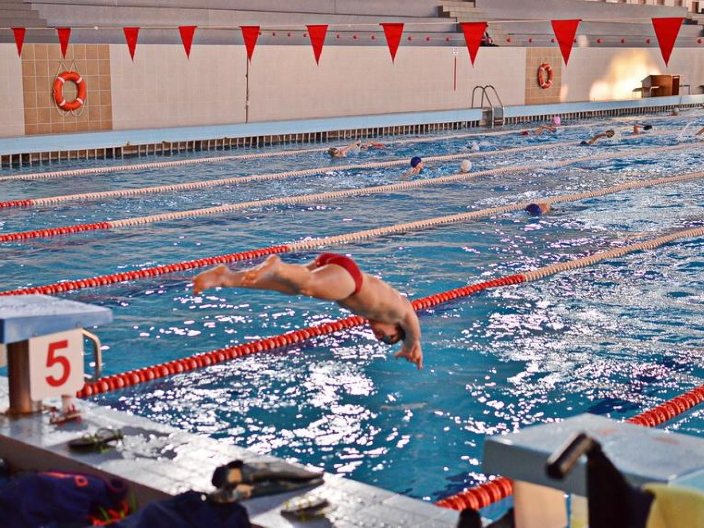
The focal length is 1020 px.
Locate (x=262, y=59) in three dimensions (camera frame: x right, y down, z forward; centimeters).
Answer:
(-147, -337, 1684)

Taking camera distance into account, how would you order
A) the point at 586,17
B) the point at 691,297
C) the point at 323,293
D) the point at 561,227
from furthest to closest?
the point at 586,17
the point at 561,227
the point at 691,297
the point at 323,293

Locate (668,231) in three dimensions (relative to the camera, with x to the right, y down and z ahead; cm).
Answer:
(265, -28, 860)

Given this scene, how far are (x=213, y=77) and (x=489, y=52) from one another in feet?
22.5

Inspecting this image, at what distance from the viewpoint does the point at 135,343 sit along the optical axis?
5.55 meters

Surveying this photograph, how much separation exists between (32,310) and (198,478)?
0.84 metres

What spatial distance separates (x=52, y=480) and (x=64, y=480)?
38 millimetres

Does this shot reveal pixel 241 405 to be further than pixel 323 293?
Yes

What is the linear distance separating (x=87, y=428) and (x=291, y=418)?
1.24 m

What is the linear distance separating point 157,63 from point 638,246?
31.3 feet

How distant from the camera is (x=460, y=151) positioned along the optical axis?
14756mm

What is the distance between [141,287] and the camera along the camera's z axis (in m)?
6.70

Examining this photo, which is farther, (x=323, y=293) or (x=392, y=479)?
(x=392, y=479)

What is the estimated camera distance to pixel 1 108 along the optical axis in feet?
45.1

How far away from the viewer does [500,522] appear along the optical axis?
230 centimetres

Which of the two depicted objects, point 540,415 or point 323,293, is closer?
point 323,293

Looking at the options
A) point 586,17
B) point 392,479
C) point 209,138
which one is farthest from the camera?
point 586,17

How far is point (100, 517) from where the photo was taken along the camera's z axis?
2.85 meters

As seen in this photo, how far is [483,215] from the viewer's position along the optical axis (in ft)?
30.8

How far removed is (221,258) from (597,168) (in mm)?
6783

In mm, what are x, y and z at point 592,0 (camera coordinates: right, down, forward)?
(5930, -6517, 25377)

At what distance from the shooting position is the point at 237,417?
4.47m

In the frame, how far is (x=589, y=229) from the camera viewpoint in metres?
8.73
